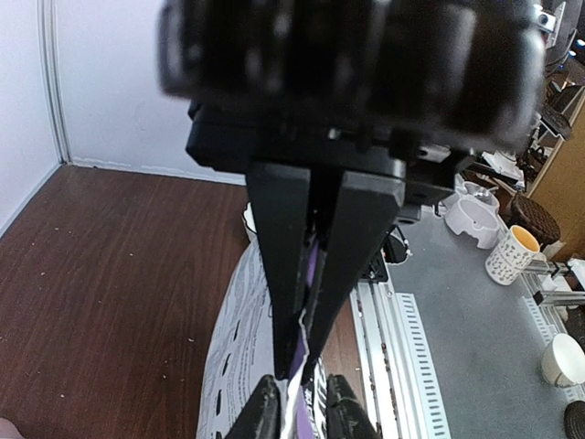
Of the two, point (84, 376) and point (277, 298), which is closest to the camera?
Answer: point (277, 298)
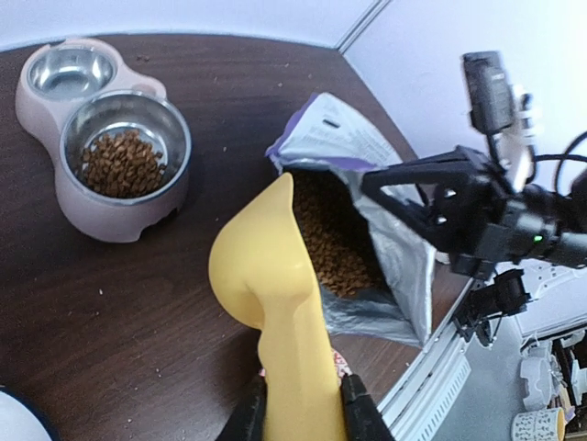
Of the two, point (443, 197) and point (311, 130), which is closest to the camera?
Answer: point (443, 197)
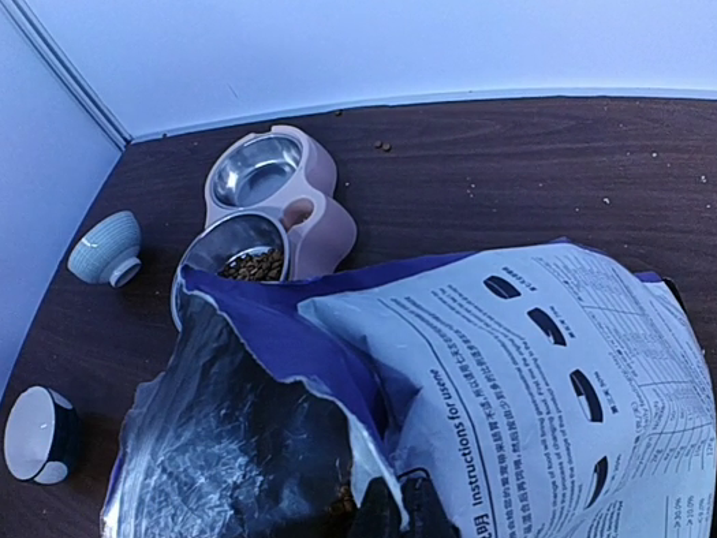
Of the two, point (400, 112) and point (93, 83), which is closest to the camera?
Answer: point (400, 112)
